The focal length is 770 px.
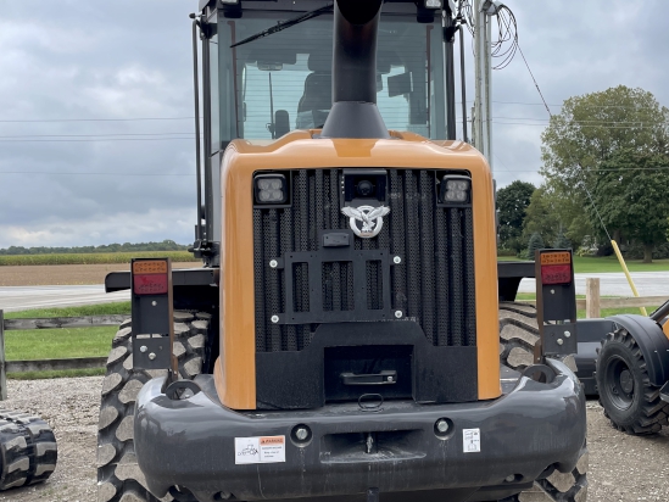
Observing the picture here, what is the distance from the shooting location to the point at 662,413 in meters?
5.88

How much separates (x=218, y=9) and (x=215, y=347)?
1.84 meters

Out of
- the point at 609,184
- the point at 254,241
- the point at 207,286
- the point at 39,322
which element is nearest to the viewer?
the point at 254,241

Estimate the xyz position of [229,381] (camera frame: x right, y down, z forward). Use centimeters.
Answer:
(-38, 48, 282)

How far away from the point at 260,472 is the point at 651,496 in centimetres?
319

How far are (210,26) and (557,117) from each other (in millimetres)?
48456

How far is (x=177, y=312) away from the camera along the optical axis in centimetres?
388

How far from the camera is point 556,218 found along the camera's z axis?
5267cm

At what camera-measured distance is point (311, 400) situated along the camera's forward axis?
2795 millimetres

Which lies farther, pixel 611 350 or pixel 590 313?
pixel 590 313

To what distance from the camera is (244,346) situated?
9.16 ft

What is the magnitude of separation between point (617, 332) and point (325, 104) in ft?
11.9

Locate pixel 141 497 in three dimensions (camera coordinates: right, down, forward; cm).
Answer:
(-81, 104, 326)

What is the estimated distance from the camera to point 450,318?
2.88 m

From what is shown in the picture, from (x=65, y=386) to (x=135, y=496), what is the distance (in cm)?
691

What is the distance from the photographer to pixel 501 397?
277cm

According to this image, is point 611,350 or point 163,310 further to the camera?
point 611,350

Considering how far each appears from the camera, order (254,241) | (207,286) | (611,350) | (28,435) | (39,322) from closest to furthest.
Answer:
(254,241) < (207,286) < (28,435) < (611,350) < (39,322)

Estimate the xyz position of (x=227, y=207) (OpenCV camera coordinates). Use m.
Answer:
(-0.39, -0.16, 2.87)

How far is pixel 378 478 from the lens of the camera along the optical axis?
260cm

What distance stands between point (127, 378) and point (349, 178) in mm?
1433

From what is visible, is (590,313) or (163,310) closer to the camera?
(163,310)

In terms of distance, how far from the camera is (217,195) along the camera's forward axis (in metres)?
4.25
